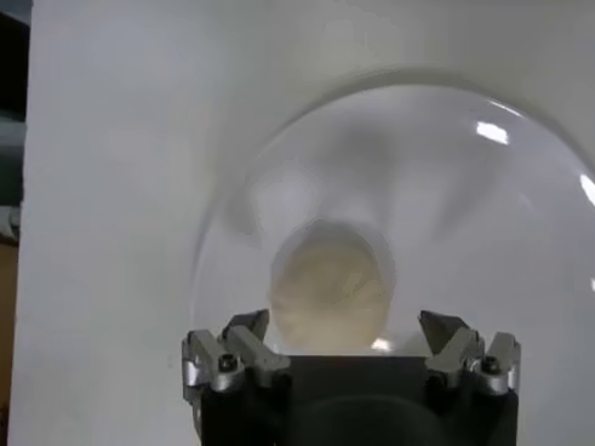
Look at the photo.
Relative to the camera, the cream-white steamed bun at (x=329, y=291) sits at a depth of 28cm.
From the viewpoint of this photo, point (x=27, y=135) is 30cm away.
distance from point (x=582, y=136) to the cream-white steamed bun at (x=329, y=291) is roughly 22cm
